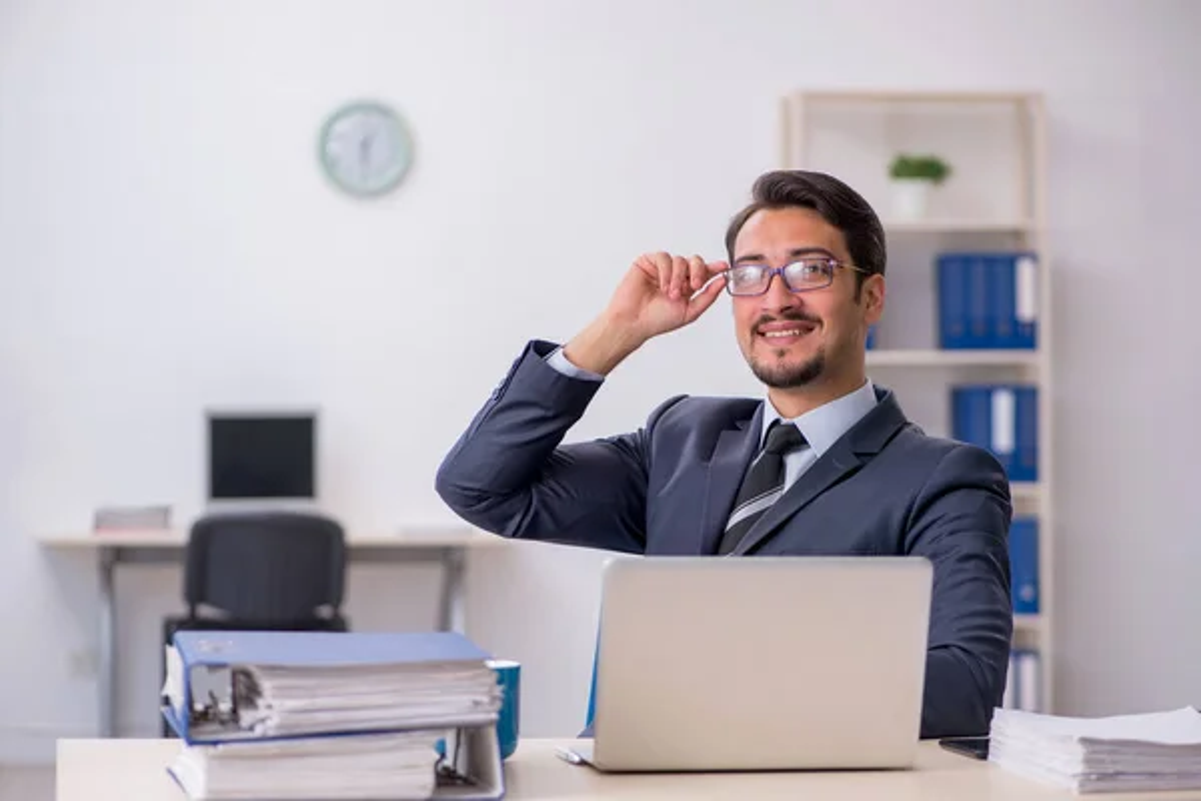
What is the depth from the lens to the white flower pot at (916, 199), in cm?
543.0
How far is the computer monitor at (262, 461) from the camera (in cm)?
533.6
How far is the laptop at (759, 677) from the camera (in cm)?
162.2
